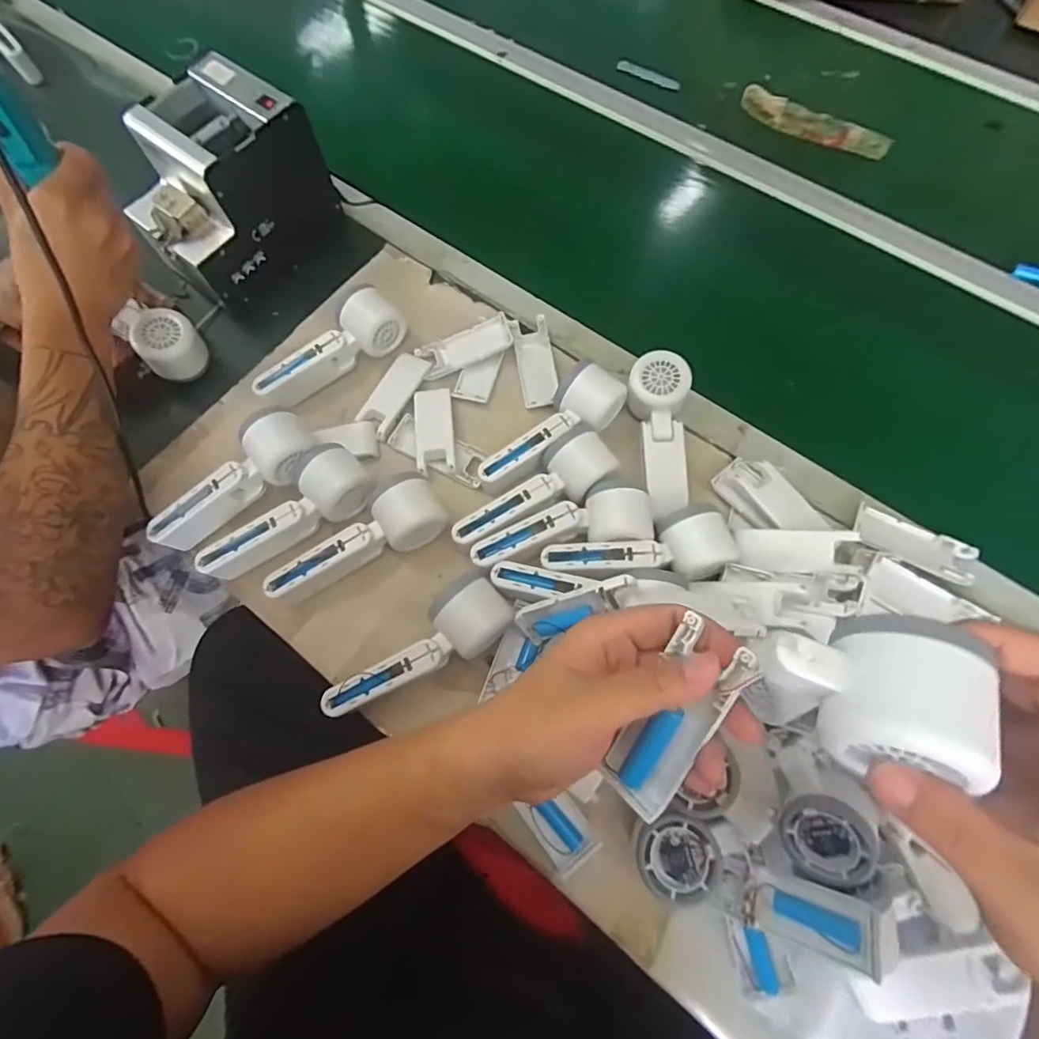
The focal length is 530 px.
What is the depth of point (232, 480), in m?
0.47
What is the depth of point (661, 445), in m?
0.48
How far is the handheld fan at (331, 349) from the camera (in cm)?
55.8
